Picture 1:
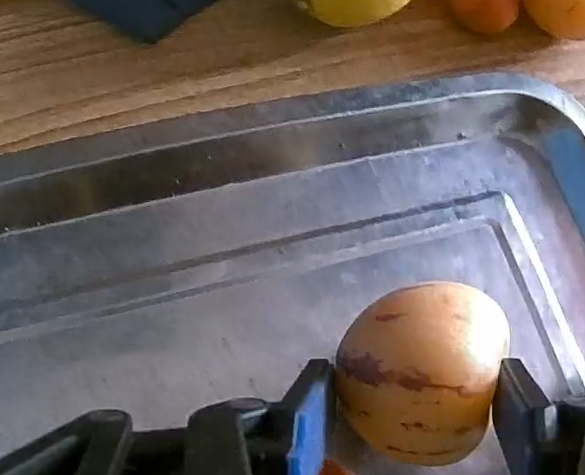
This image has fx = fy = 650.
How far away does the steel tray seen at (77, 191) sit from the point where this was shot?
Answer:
19.7 centimetres
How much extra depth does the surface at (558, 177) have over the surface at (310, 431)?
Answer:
11.3 centimetres
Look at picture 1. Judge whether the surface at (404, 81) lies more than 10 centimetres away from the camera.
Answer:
yes
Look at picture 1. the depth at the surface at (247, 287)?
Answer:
20.0 centimetres
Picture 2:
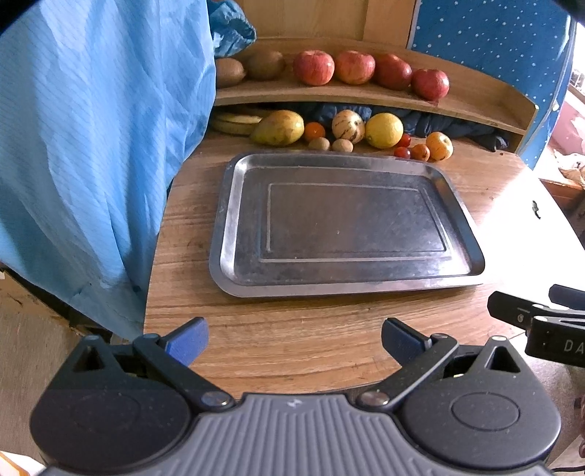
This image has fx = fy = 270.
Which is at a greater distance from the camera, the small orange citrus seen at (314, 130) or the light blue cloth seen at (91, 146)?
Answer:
the small orange citrus
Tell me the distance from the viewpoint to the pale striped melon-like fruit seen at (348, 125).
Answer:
34.1 centimetres
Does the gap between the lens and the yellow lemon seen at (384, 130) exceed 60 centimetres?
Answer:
no
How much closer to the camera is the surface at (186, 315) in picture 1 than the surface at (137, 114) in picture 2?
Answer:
3.3 centimetres
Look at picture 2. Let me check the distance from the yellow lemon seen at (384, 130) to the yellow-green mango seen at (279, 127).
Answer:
15.1 centimetres
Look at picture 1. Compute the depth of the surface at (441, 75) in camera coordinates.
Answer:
24.4 centimetres
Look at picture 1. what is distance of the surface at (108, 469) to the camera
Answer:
8.3 centimetres
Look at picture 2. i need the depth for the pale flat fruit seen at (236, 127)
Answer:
37.1 centimetres
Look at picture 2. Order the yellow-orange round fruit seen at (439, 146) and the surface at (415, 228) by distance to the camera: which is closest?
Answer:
the surface at (415, 228)
